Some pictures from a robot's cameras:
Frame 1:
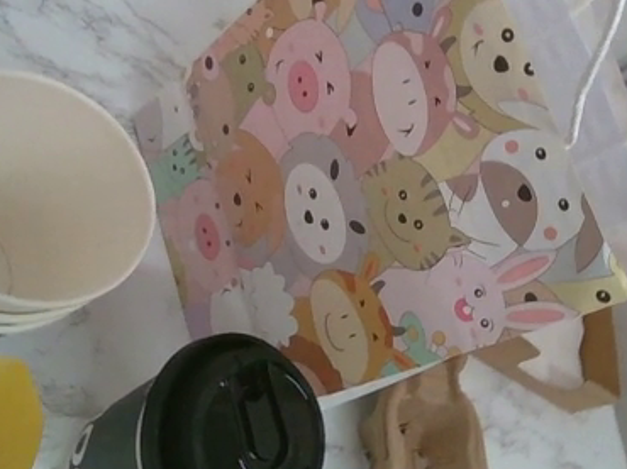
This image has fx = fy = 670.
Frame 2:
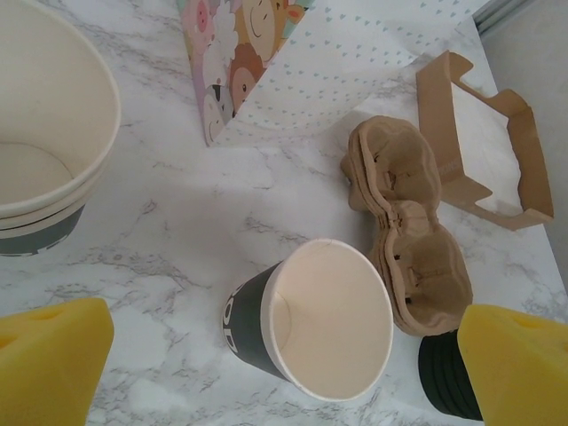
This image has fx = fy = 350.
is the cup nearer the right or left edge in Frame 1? left
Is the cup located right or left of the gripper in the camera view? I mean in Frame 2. left
